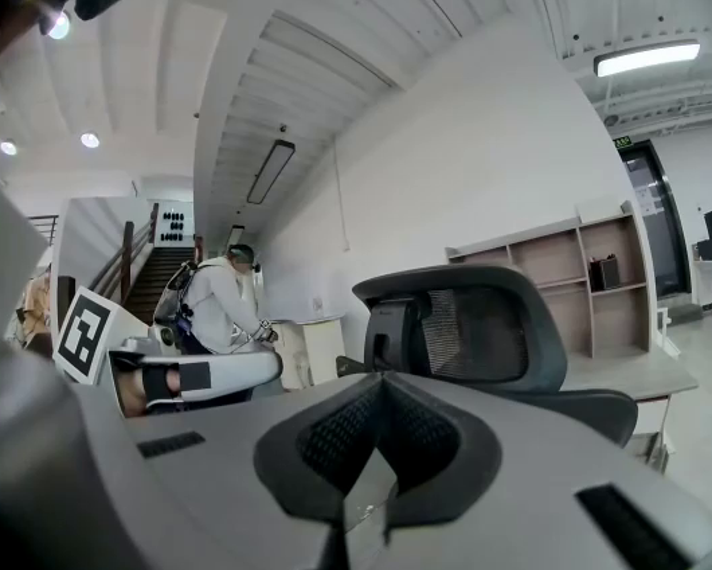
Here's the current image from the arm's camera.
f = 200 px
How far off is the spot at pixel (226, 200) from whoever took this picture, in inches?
99.8 in
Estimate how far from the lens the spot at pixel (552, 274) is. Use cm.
66.4 cm
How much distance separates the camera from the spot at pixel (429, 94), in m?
1.035 m
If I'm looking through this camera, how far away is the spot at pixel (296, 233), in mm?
2543 mm
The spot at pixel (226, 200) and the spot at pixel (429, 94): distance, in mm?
2792 mm
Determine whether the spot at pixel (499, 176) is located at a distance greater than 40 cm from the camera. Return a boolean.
True
